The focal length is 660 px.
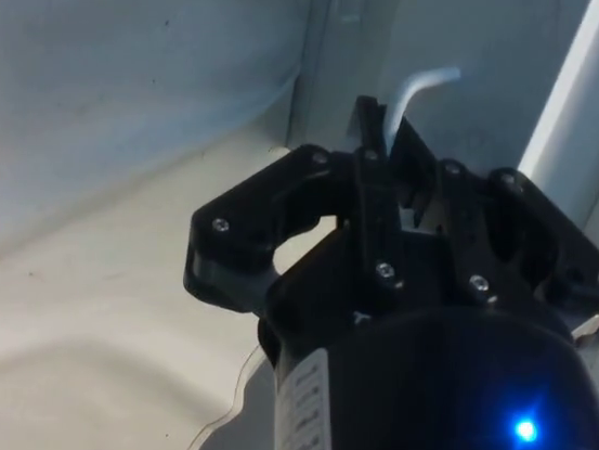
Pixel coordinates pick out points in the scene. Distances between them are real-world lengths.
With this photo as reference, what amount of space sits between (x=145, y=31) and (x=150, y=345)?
318 millimetres

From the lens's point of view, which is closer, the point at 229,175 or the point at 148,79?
the point at 148,79

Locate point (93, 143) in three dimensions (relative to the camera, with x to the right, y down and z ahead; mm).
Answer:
(-153, -60, 490)

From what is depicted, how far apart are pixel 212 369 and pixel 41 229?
0.305 meters

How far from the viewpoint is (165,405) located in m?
0.722

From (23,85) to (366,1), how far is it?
0.254 meters

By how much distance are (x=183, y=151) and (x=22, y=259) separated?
151mm

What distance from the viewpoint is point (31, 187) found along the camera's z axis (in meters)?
0.476

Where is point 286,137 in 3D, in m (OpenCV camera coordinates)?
(-0.012, -0.083, 0.619)

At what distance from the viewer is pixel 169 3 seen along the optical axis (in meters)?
0.470

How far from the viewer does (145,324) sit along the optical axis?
63.3cm

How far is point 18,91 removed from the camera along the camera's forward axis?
43.4 centimetres

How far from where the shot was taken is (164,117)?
517 mm

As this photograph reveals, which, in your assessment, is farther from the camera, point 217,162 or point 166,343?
point 166,343

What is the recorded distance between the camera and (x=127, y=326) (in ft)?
2.028

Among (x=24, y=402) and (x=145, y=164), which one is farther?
(x=24, y=402)

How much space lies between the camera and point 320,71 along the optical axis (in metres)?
0.572

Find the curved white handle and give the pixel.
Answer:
(422,86)
